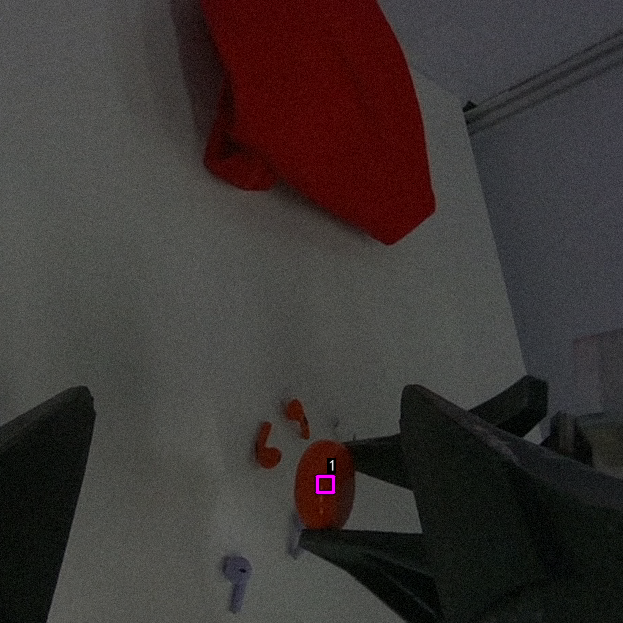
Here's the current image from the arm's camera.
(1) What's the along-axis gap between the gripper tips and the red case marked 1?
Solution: 2.7 centimetres
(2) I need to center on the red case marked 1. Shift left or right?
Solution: Right
